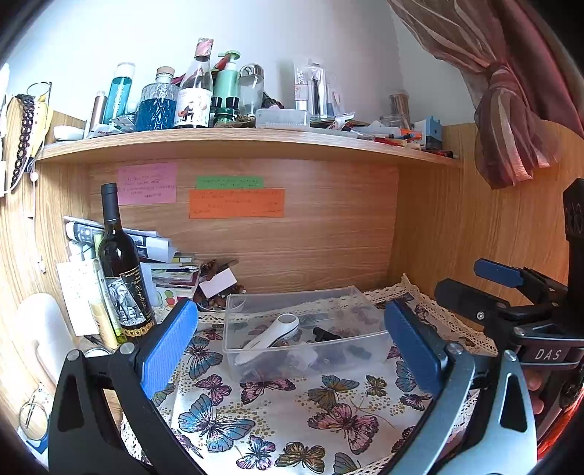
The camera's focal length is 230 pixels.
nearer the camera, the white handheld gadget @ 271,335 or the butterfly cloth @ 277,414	butterfly cloth
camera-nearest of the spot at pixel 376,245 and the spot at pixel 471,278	spot at pixel 471,278
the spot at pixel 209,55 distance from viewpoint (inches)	9.4
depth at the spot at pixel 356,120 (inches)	20.1
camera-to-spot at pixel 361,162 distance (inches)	20.3
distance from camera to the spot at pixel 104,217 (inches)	9.7
